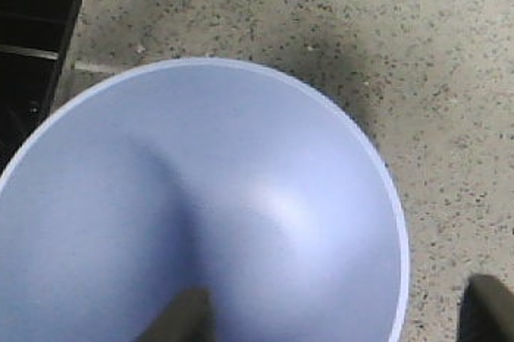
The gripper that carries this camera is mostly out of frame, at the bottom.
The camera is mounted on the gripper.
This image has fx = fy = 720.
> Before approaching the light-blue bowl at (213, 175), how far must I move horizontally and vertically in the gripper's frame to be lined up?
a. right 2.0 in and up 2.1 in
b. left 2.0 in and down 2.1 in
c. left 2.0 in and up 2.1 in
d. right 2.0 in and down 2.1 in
b. left 2.0 in and down 2.1 in
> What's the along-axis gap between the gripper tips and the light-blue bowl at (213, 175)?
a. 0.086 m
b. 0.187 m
b. 0.187 m
